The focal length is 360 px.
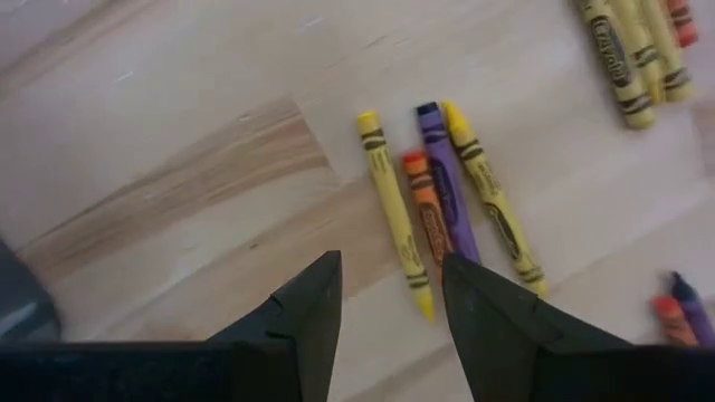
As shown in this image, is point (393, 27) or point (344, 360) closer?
point (393, 27)

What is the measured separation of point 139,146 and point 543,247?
0.17 metres

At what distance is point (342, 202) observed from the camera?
14.8 cm

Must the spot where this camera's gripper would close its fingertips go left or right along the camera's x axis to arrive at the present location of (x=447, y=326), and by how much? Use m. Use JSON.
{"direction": "right", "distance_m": 0.029}

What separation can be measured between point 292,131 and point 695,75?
0.17m

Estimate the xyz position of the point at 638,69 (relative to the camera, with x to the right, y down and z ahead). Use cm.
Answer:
(10.7, -5.2, 13.8)

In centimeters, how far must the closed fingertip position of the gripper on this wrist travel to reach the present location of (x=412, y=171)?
4.7

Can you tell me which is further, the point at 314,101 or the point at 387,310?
the point at 387,310

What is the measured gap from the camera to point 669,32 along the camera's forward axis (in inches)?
5.34

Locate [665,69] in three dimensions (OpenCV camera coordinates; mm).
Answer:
(118, -52, 139)

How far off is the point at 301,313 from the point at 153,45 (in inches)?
4.72

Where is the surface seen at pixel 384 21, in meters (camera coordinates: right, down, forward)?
(0.009, -0.068, 0.134)

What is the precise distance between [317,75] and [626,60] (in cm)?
11.8

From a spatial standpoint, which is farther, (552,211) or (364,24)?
(552,211)

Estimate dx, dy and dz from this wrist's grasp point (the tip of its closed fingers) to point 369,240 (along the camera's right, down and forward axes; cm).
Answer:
(-0.7, -0.4, 4.2)

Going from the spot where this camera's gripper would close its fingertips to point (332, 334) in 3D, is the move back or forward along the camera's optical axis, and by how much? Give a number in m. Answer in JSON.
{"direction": "back", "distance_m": 0.022}

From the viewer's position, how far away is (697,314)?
0.17 m

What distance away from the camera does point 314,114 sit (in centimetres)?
14.0

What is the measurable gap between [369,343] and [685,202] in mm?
153

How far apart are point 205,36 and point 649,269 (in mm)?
212

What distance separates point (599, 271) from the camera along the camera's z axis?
16.2 centimetres

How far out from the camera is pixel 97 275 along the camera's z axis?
14.8 cm

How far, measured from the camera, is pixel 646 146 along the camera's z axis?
0.496 ft

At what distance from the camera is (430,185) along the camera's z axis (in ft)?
0.47

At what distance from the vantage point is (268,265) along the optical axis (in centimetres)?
15.1
